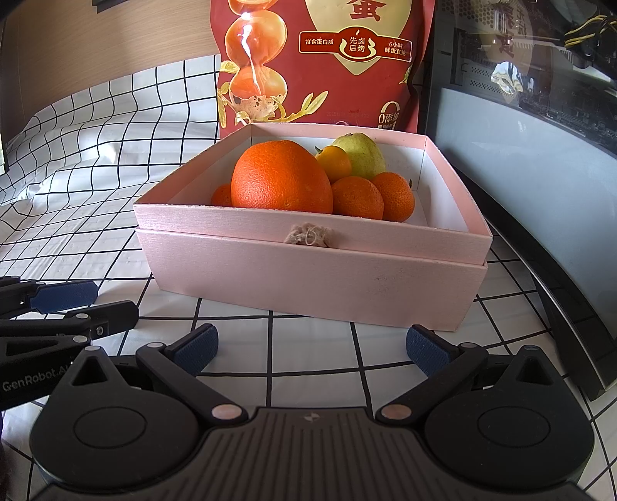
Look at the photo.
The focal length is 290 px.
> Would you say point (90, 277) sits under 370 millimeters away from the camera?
Yes.
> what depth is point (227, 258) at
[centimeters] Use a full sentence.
Point (227, 258) appears at a camera distance of 14.9 centimeters.
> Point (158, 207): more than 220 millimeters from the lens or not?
No.
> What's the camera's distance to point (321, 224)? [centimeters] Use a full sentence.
The depth of point (321, 224) is 12.9 centimeters.
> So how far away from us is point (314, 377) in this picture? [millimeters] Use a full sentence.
Measured from the camera, point (314, 377) is 137 millimeters away.
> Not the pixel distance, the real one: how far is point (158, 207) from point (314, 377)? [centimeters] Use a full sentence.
From point (158, 207) to point (314, 377) it is 12.1 centimeters.
